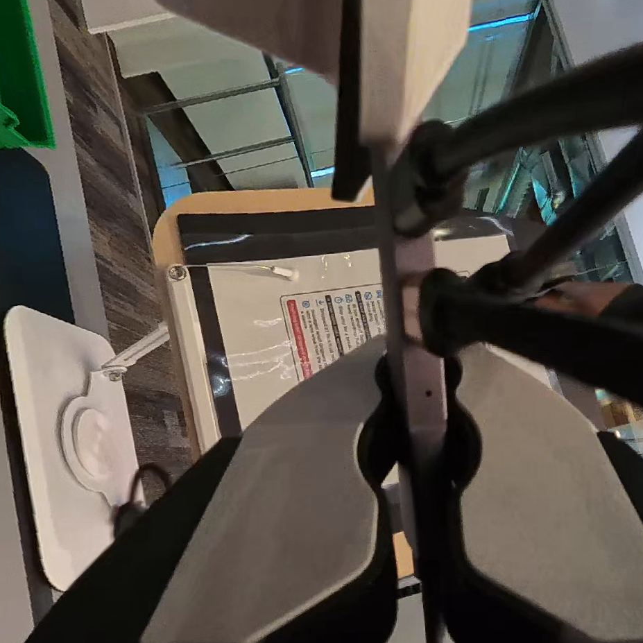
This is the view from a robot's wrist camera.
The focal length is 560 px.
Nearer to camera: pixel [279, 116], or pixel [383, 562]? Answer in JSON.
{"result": "pixel [383, 562]"}
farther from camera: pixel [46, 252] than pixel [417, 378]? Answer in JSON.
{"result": true}
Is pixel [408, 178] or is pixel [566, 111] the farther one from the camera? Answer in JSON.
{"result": "pixel [408, 178]"}
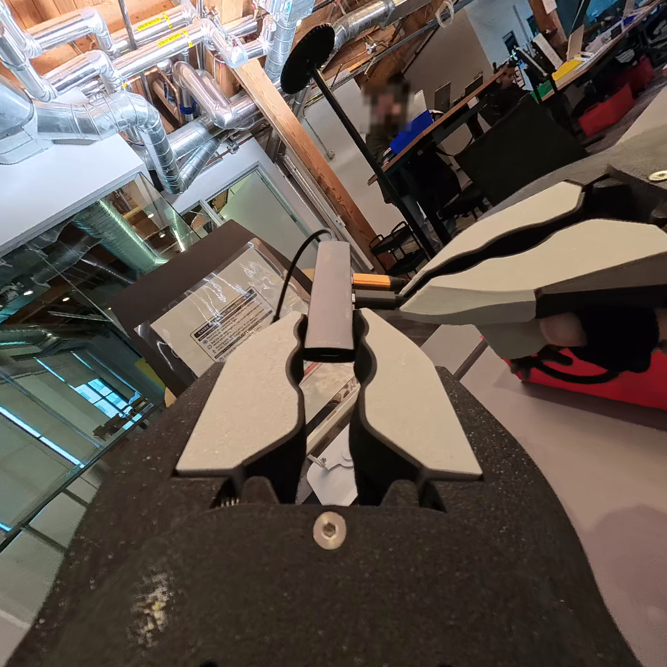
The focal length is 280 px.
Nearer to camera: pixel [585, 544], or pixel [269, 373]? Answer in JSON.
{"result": "pixel [269, 373]"}
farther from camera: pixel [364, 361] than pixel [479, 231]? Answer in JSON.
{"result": false}
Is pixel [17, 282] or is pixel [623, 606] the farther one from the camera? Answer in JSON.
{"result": "pixel [17, 282]"}
